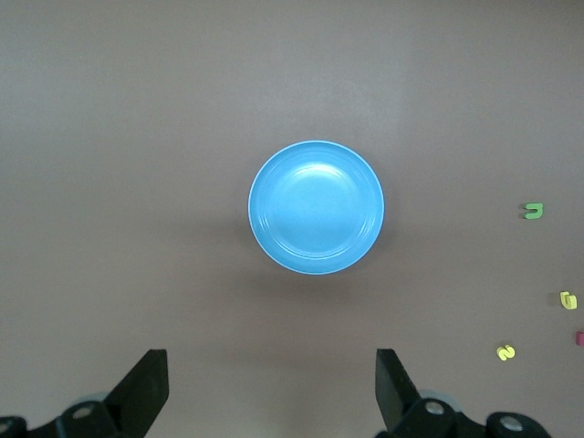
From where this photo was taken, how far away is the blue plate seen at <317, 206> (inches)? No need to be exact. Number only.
21
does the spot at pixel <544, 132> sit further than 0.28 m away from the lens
yes
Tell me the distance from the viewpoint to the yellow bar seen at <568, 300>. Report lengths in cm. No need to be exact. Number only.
54
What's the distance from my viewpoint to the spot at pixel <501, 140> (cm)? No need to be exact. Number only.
51
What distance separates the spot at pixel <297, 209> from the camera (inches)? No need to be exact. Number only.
21
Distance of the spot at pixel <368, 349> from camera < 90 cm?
yes
